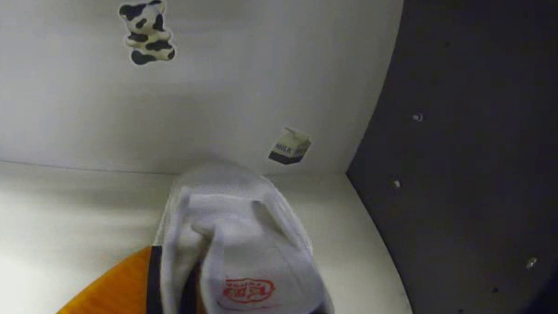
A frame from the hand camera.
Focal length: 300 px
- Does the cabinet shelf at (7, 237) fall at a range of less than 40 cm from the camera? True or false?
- True
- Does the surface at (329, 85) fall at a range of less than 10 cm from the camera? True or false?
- False
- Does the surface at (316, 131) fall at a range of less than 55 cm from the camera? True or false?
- True
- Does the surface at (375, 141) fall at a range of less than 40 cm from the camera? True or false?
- True
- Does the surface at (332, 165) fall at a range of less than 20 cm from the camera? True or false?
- False
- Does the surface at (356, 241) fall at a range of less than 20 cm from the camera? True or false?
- False
